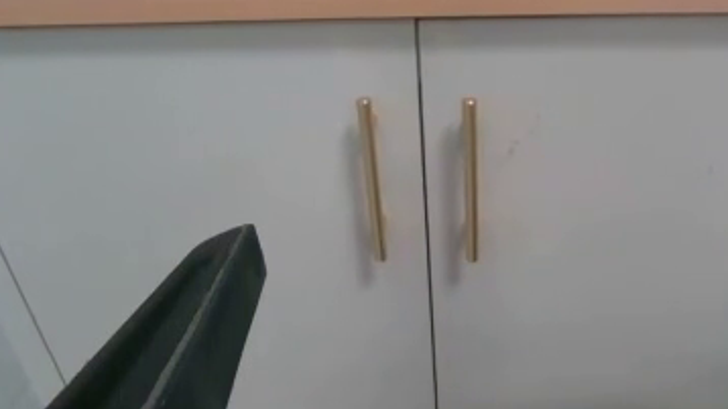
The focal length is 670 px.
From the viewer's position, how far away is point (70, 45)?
551 millimetres

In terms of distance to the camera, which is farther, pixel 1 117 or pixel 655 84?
pixel 1 117

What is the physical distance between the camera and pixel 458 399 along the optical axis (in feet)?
2.249

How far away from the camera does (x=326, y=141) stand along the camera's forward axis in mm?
559

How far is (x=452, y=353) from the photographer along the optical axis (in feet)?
2.147

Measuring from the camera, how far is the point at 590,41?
491 millimetres

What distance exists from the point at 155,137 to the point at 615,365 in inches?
18.87

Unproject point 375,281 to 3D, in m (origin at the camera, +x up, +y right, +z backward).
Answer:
(-0.073, 0.013, -0.623)

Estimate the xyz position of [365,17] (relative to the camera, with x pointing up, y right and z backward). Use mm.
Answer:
(135, 4, -502)

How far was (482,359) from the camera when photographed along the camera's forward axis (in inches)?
25.79

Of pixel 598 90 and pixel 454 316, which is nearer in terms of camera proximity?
pixel 598 90

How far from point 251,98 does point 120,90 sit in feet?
0.334

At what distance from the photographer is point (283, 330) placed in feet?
2.177

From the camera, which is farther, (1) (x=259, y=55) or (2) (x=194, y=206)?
(2) (x=194, y=206)

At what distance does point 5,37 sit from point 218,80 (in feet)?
0.527

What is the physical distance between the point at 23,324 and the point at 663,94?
0.635m

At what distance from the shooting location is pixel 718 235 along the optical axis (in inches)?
21.86

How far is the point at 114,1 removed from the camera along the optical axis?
1.718 feet

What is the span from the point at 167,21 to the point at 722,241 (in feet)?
1.614

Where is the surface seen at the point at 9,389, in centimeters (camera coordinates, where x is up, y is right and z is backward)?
(-18.9, -35.6, -71.1)
